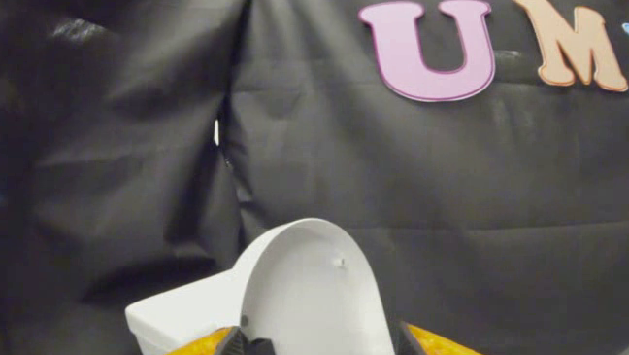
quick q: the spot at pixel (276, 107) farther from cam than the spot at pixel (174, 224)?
yes
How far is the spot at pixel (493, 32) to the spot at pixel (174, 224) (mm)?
831 mm
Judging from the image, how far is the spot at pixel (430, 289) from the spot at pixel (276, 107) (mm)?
613 mm
